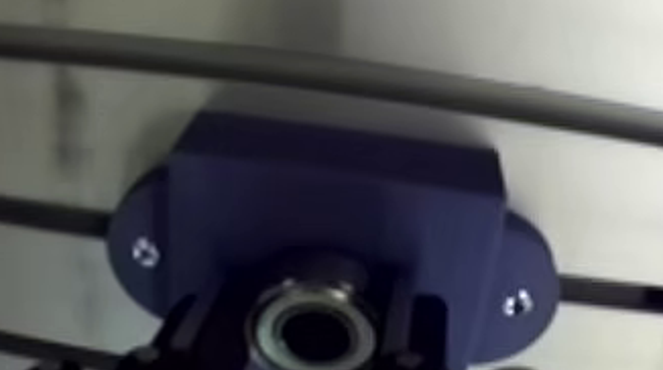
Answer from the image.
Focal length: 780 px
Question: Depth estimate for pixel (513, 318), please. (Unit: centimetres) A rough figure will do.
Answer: About 20 cm from the camera.

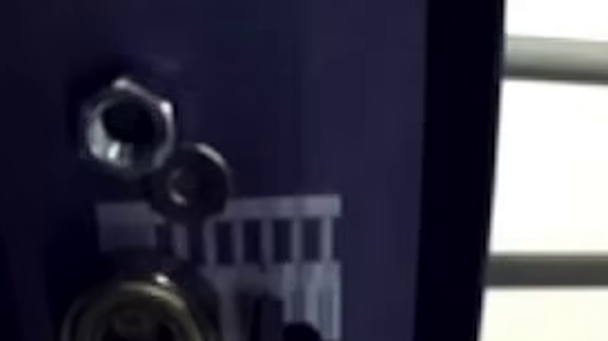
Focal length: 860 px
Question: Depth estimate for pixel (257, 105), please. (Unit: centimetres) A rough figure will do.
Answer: About 17 cm from the camera.

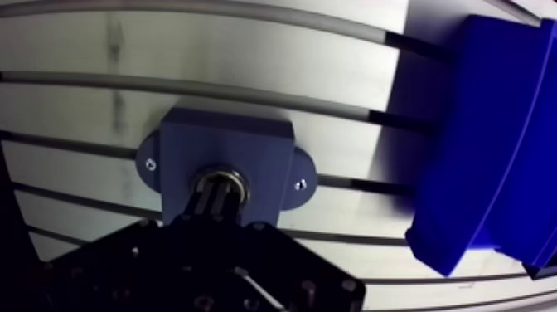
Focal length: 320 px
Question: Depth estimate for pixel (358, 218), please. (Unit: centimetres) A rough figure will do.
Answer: About 23 cm from the camera.

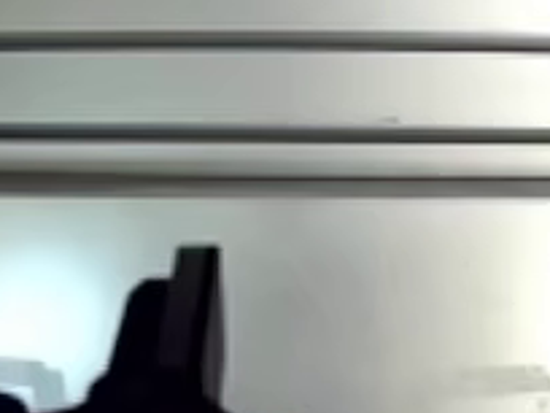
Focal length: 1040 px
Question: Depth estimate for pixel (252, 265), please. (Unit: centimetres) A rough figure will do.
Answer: About 55 cm from the camera.

